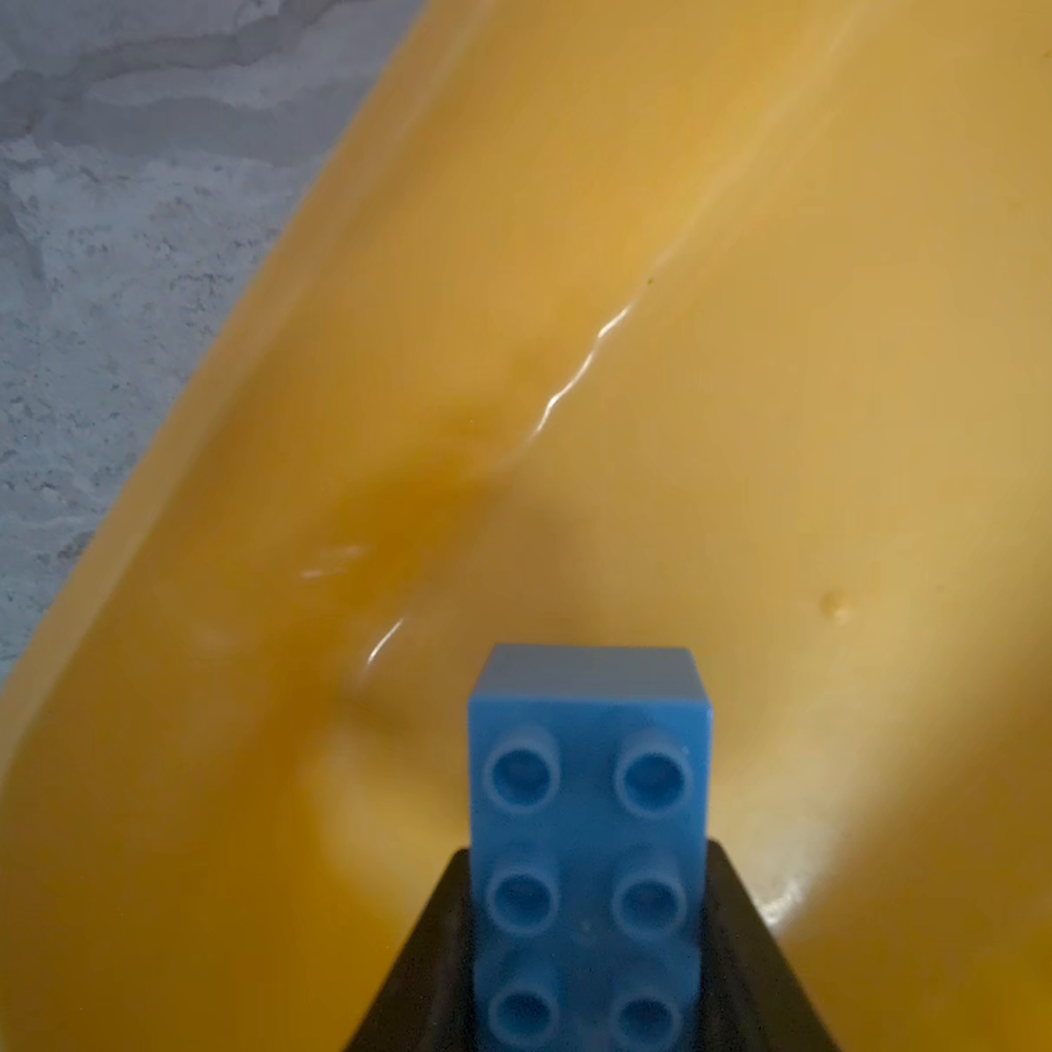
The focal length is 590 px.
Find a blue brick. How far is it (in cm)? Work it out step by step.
Pixel: (586, 721)
Opposite edges: (471, 848), (705, 848)
Span in pixels = 705 - 471 = 234 px
Actual span ~ 3.0 cm
Depth = focal length * actual span / span in pixels = 590 * 3.0 / 234 = 7.6 cm
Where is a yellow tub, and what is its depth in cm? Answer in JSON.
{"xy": [884, 352], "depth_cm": 10.9}
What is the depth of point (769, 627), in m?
0.116
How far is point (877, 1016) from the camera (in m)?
0.117
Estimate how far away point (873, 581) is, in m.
0.112
